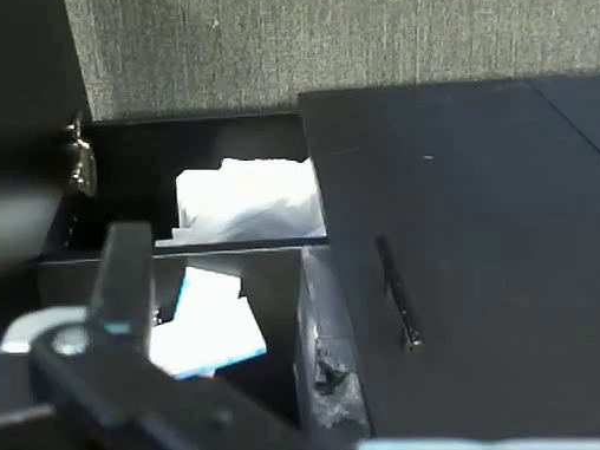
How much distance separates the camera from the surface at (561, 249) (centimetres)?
82.2 centimeters
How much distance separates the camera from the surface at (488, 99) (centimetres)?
121.9 centimeters
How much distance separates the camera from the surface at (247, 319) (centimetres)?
87.1 centimeters
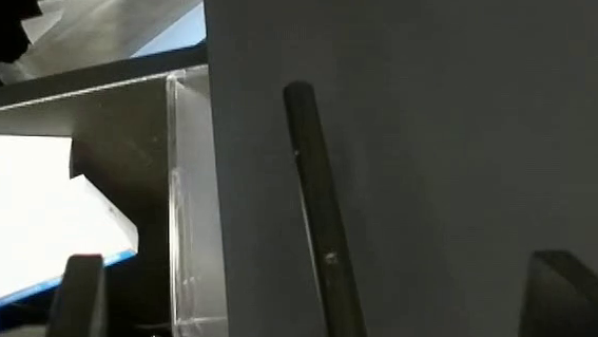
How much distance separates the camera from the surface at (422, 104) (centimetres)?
33.2 centimeters
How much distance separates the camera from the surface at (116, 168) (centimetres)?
44.5 centimeters
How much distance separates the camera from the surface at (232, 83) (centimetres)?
35.9 centimeters
